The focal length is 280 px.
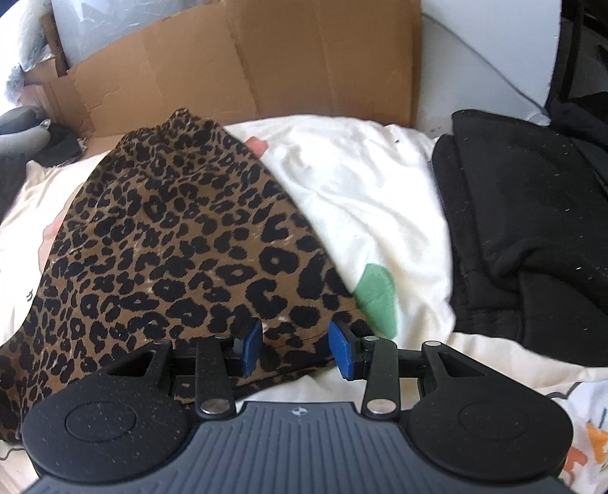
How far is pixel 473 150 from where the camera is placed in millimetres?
245

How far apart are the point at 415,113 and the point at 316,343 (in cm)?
35.8

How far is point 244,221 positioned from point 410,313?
0.161 m

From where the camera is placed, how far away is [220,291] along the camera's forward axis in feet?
0.687

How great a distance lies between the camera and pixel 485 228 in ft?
0.638

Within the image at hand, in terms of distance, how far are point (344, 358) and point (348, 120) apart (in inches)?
13.32

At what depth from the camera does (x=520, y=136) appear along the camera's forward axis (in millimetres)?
235

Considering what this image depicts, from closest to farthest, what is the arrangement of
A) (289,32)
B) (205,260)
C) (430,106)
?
(205,260) → (289,32) → (430,106)

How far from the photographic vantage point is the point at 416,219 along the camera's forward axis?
236 mm

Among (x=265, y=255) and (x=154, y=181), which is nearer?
(x=265, y=255)

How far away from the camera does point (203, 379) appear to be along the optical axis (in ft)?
0.214

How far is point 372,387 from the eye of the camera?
0.210ft

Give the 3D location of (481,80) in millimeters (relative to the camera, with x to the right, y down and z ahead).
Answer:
(249, -244, 270)

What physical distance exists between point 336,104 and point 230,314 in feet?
1.113

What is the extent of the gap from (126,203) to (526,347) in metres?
0.417

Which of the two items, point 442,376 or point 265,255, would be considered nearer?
point 442,376

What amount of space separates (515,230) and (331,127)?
0.261 metres

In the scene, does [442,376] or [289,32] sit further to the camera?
[289,32]

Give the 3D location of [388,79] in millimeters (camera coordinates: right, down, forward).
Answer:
(118, -240, 311)

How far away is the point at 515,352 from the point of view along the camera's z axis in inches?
5.95

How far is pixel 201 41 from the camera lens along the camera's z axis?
1.094 feet

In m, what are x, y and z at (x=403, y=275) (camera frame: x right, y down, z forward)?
(0.077, 0.013, 0.202)

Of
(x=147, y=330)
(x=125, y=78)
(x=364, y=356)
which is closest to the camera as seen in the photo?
(x=364, y=356)
